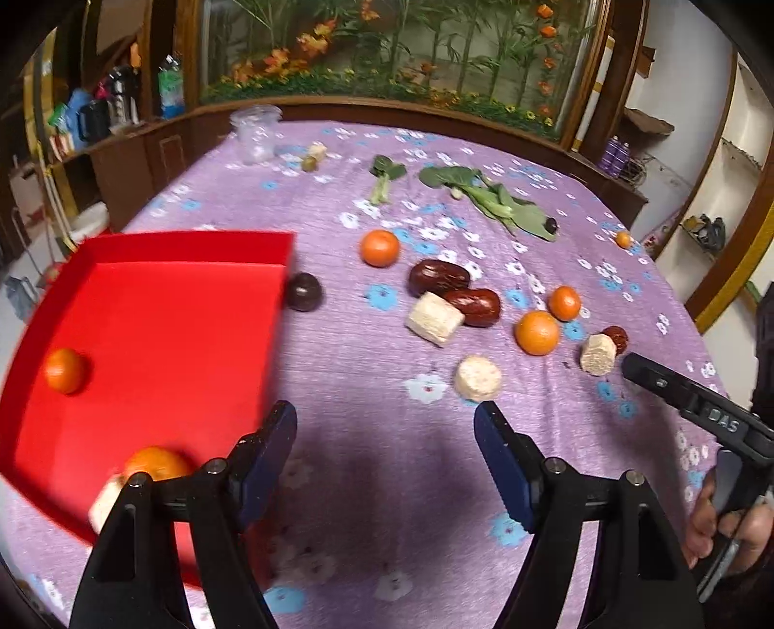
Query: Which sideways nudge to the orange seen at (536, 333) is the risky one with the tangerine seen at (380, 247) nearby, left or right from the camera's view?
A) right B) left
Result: B)
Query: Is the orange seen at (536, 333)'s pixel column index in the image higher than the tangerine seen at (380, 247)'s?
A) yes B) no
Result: A)
